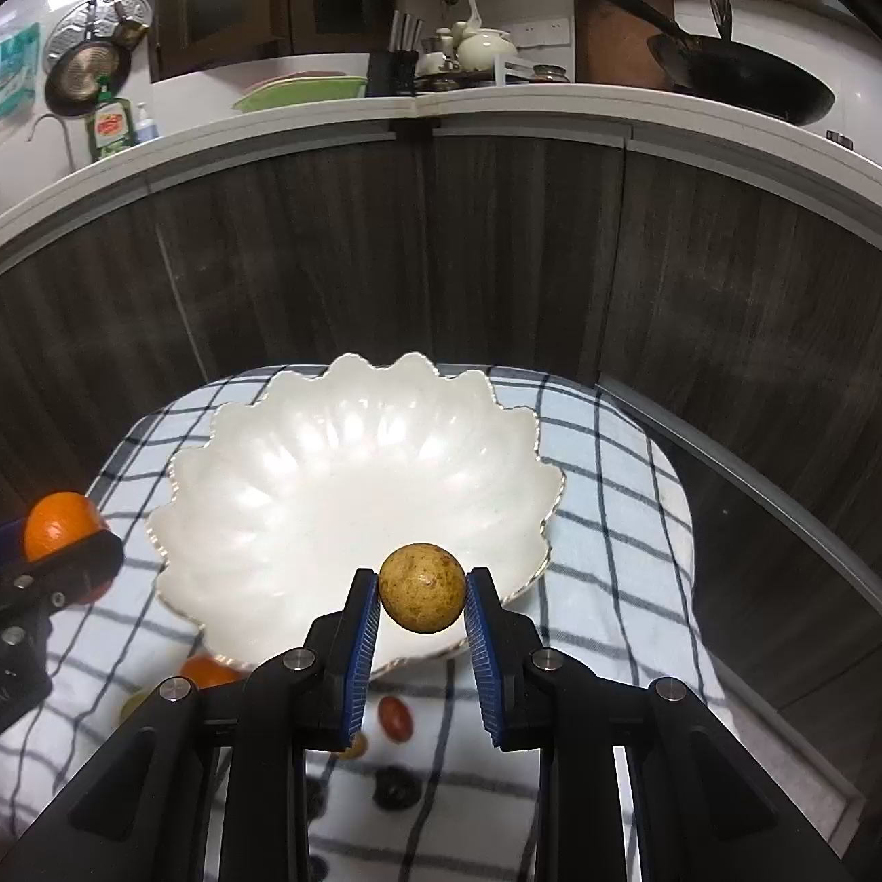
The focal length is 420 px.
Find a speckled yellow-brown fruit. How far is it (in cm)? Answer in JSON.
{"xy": [423, 587], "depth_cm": 10.9}
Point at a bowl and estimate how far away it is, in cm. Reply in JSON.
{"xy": [341, 469], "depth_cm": 36.0}
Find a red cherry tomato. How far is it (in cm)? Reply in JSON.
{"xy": [395, 718], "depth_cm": 20.5}
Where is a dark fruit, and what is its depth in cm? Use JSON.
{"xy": [397, 788], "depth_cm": 16.9}
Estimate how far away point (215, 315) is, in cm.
54.8
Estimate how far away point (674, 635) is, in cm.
22.7
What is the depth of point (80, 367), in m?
0.442
